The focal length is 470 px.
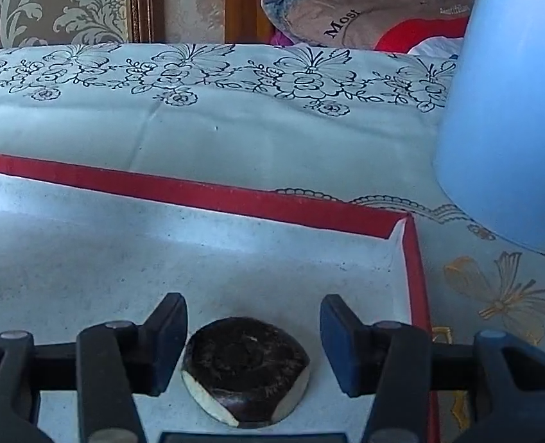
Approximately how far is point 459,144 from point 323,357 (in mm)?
162

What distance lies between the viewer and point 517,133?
235 millimetres

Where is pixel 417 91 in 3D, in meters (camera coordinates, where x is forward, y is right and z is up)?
(0.410, 0.133, 0.116)

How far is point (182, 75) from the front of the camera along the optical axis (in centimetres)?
40.5

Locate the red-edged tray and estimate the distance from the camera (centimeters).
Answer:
(138, 181), 22.5 centimeters

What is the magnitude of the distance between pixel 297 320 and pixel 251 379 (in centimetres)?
5.2

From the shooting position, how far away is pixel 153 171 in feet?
0.945

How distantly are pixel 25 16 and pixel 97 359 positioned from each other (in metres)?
0.864

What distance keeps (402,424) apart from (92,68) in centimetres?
43.4

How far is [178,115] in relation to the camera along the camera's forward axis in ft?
1.131

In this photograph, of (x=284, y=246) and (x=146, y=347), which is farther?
(x=284, y=246)

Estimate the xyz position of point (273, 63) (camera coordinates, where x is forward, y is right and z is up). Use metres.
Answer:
(0.440, 0.002, 0.151)

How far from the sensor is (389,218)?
214 millimetres

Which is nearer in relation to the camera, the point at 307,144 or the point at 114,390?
the point at 114,390

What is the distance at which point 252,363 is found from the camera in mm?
159

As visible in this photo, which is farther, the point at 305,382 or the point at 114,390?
the point at 305,382

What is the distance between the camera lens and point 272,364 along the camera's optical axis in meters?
0.158

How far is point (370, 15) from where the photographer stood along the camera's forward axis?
2.934 feet
